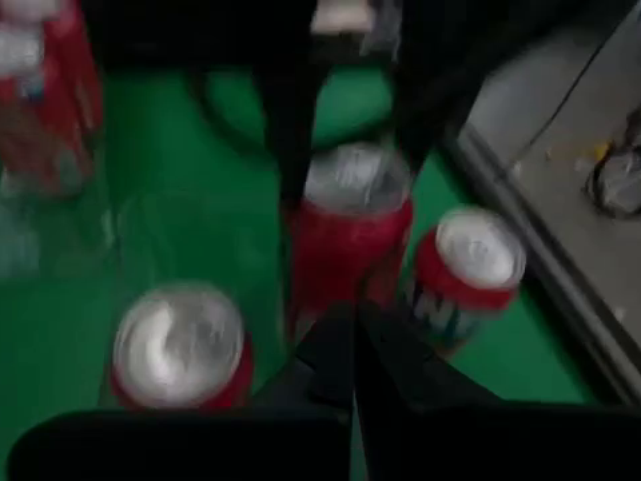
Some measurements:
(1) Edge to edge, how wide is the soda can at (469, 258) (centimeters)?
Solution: That'd be about 8.3 centimeters.
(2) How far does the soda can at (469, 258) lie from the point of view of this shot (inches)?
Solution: About 9.9 inches.
